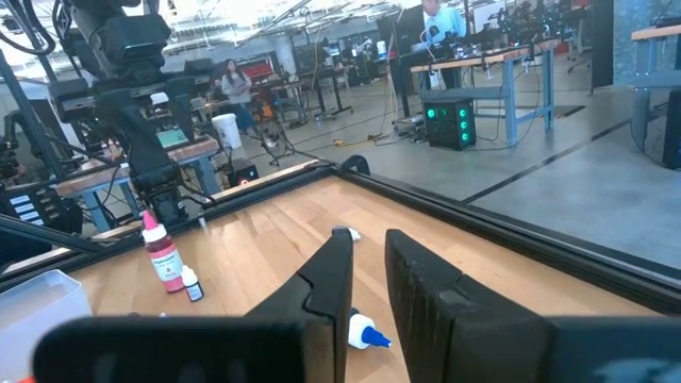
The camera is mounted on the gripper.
Question: I need the width of the computer tower near (450, 118). (in centimeters) Number only.
Answer: 49

Question: Can you tell how far the computer tower near (450, 118) is from the camera, in centimeters? Number only.
Answer: 335

Question: If you measured the bottle near (164, 254) with a tape, what would you get along its longest side, in centimeters? Number only.
Answer: 12

